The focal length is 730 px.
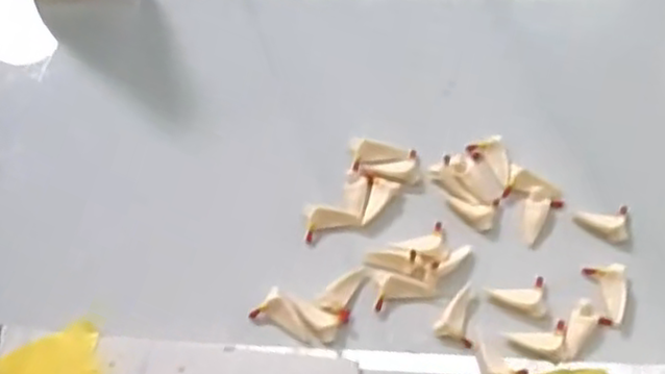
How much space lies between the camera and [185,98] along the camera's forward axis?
8.76 inches

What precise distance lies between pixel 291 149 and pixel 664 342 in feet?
0.374

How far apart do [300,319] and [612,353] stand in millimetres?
82

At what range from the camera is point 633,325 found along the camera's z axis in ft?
0.657

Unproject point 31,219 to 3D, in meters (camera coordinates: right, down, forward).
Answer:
(-0.087, 0.009, 0.204)

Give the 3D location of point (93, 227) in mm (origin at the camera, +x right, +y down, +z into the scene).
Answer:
(-69, 12, 203)

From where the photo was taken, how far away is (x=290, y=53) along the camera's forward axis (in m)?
0.235

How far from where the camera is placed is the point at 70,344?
0.186 meters

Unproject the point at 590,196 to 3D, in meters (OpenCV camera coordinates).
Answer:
(0.074, 0.003, 0.217)

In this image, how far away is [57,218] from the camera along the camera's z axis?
8.05 inches

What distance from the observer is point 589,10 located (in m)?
0.241

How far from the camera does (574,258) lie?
0.680ft

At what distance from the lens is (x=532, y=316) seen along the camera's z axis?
7.79 inches

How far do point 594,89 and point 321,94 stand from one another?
84 mm

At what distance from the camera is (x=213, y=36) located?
235 mm

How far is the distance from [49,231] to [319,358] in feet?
0.279
